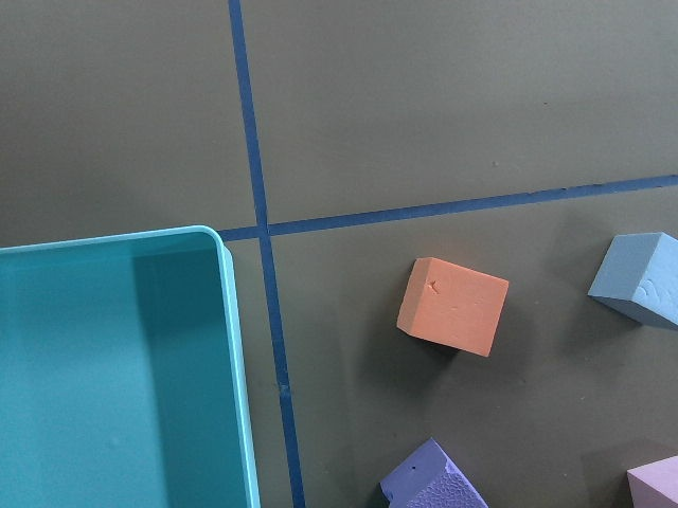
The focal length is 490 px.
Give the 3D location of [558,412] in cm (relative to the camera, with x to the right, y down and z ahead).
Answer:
(19.3, 13.7, 43.3)

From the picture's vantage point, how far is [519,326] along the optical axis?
0.431m

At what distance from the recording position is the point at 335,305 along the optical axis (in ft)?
1.373

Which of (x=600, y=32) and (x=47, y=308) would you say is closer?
(x=47, y=308)

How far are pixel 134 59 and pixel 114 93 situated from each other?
0.032 m

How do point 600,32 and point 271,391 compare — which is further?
point 600,32

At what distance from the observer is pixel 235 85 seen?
1.357ft

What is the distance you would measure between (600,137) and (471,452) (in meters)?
0.301

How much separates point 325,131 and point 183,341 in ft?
0.695

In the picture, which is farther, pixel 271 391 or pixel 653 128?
pixel 653 128

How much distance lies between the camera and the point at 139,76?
1.337ft

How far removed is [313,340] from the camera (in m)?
0.417

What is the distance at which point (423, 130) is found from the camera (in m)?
0.426

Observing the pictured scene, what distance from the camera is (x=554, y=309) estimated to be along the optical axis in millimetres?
434

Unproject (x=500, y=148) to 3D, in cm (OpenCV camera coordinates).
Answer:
(14.1, -9.5, 43.2)

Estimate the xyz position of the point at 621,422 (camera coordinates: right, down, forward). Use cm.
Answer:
(25.1, 14.8, 43.8)

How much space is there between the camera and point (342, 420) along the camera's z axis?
1.372 feet

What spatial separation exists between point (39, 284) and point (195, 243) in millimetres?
142

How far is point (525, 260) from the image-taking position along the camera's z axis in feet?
1.417

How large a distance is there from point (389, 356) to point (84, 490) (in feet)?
0.894

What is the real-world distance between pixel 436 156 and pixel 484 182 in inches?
1.89
